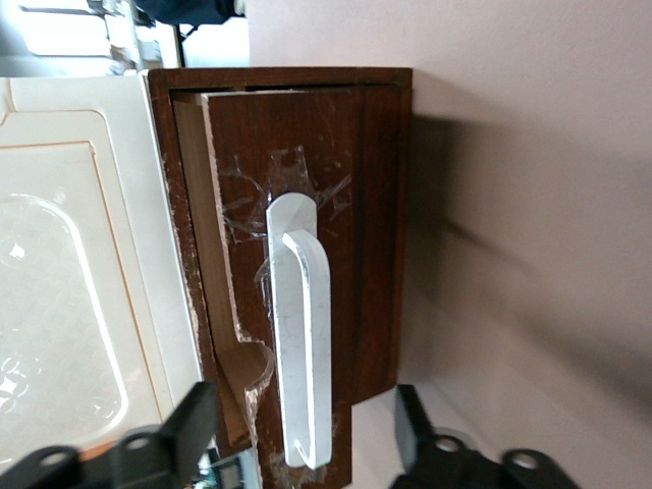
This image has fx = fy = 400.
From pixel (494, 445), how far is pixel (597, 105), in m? Close to 0.278m.
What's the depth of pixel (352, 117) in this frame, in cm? That's 32.0cm.
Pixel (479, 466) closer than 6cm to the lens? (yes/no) No
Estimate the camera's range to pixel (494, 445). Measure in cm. The camera is 33.9cm from pixel (494, 445).
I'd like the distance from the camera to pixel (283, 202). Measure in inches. Roughly 8.6in from the viewpoint.
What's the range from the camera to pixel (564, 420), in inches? 10.6in.
